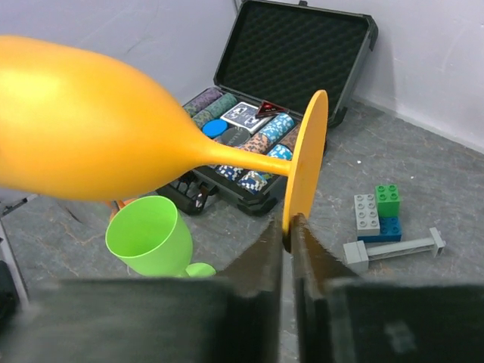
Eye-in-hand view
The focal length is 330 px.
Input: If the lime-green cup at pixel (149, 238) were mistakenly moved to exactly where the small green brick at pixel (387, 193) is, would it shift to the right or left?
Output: Right.
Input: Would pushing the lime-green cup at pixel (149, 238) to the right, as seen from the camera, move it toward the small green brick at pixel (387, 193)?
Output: Yes.
